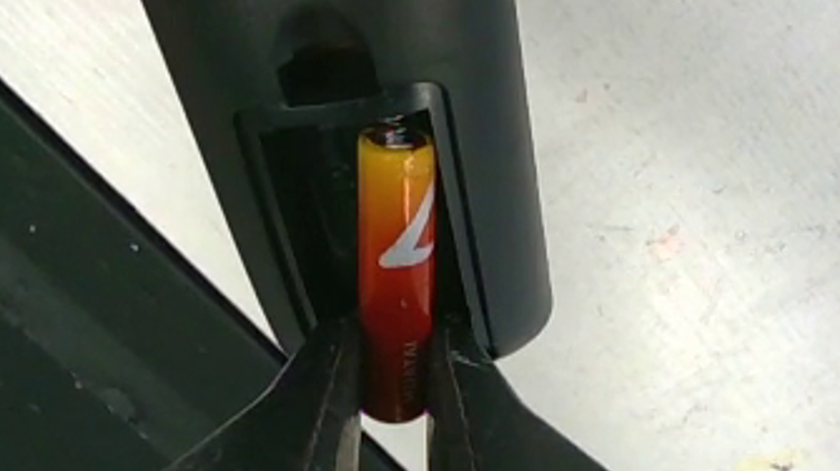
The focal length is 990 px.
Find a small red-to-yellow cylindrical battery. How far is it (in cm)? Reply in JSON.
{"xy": [397, 154], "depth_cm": 12.6}
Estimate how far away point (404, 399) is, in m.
0.149
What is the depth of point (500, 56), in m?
0.126
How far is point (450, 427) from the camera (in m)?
0.102
